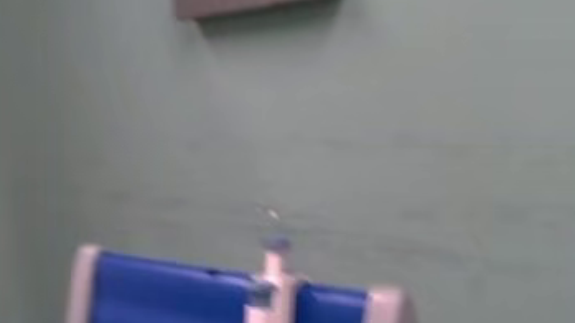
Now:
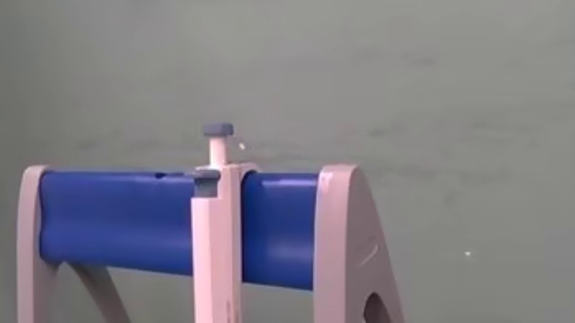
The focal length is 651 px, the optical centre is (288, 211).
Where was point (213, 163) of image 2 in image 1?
[269, 274]
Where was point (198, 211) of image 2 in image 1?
[254, 320]
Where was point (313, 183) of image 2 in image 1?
[362, 302]
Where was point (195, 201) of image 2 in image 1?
[250, 310]
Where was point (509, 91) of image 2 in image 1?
[539, 189]
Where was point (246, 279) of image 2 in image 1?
out of view
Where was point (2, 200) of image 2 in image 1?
[31, 238]
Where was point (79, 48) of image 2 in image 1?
[122, 104]
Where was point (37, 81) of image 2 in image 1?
[77, 130]
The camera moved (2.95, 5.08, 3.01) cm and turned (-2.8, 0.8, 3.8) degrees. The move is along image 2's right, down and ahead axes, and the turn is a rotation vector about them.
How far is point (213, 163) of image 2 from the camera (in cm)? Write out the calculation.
Same point in image 1: (269, 274)
Lens distortion: small
Without the rotation = (269, 274) rotated by (2.8, -0.8, -3.8) degrees = (263, 243)
Disparity in y = 243 − 163 = 80 px
Pixels from centre = 243 − 211 = 32 px
Depth = (focal length × move down − pixels from centre × move ahead) / disparity = (651 × 5.08 − 32 × 3.01) / 80 = (3307.08 − 96.32) / 80 = 3210.76 / 80 = 40.1 cm
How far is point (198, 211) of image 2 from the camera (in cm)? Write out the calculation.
Same point in image 1: (254, 320)
Lens distortion: small
Without the rotation = (254, 320) rotated by (2.8, -0.8, -3.8) degrees = (251, 290)
Disparity in y = 290 − 211 = 79 px
Pixels from centre = 290 − 211 = 79 px
Depth = (focal length × move down − pixels from centre × move ahead) / disparity = (651 × 5.08 − 79 × 3.01) / 79 = (3307.08 − 237.79) / 79 = 3069.29 / 79 = 38.9 cm
